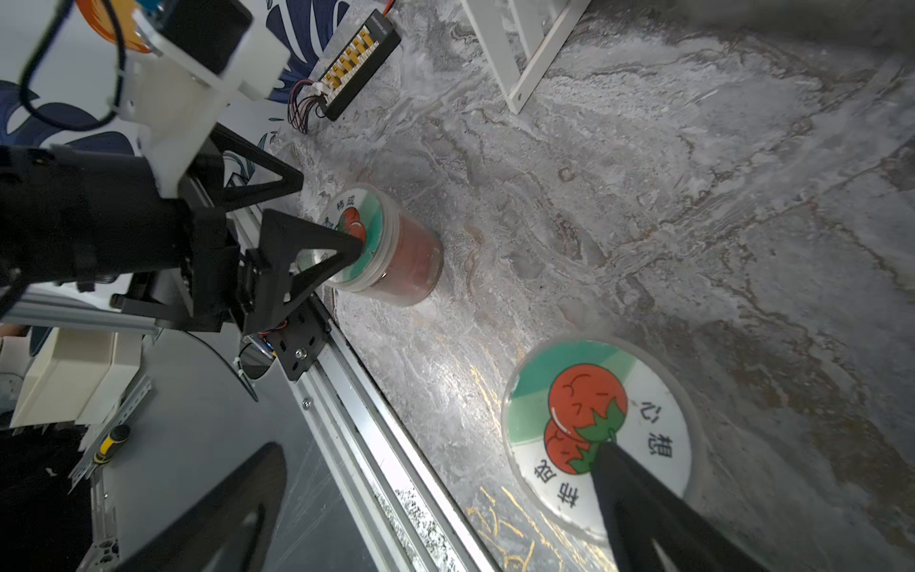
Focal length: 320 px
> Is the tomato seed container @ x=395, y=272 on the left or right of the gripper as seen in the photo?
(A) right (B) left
B
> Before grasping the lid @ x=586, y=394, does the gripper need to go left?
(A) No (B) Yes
A
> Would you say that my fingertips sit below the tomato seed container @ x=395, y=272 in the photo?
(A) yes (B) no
A
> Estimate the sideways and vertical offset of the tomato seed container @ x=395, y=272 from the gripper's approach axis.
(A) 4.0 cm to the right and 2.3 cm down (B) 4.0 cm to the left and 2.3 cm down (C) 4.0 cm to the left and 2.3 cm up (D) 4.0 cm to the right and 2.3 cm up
B
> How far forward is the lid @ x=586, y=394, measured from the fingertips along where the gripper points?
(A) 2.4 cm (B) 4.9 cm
B
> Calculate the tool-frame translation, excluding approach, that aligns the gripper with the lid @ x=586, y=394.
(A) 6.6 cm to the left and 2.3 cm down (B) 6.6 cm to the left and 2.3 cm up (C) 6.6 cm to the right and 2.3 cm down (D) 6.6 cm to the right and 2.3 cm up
C
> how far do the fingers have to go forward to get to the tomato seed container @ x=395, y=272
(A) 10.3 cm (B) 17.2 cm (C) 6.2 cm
B
